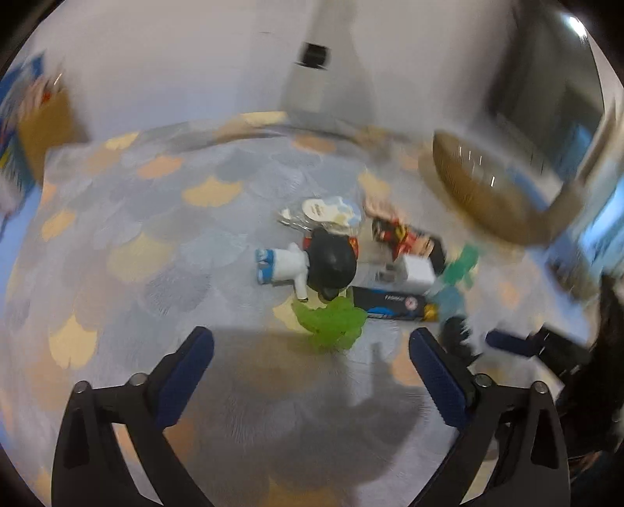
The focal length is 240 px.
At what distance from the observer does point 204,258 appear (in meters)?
0.17

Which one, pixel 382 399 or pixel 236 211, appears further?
pixel 236 211

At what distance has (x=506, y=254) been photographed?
0.28 meters

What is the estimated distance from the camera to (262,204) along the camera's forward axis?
0.697ft

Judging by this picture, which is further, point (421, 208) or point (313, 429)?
point (421, 208)

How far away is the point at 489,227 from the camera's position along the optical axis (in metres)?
0.25

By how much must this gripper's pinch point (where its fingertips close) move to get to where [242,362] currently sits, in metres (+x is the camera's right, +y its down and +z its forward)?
(-0.040, 0.026, 0.000)

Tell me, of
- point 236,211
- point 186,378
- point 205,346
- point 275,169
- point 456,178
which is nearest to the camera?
point 186,378

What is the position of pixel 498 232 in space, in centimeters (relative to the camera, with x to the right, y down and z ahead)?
(25.3, -3.8, 24.5)

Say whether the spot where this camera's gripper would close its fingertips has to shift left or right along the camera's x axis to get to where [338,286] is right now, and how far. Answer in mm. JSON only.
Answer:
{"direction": "right", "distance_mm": 20}

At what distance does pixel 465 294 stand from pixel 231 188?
0.26 m

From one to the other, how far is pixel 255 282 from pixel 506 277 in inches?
12.49

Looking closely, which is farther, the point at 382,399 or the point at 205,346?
the point at 382,399

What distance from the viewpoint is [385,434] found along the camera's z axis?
0.12 m

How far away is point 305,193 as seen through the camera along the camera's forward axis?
22.2 cm

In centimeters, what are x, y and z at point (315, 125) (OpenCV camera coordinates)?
(0.8, -17.3, 27.2)

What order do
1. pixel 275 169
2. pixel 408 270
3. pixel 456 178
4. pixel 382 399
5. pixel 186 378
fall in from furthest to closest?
1. pixel 456 178
2. pixel 275 169
3. pixel 408 270
4. pixel 382 399
5. pixel 186 378

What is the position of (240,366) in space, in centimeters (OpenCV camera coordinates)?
(-4.1, 6.3, 12.9)

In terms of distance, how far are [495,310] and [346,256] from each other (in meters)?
0.20

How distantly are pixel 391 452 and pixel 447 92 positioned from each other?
567mm

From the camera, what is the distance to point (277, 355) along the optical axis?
13.8cm

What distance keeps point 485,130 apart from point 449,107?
17.1 centimetres

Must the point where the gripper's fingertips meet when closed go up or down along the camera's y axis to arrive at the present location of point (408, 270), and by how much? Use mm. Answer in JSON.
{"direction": "up", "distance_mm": 27}

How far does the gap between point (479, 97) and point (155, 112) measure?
25.32 inches

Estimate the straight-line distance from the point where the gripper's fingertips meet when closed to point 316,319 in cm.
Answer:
1.1

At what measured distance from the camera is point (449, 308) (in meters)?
0.17

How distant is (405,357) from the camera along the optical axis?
155 mm
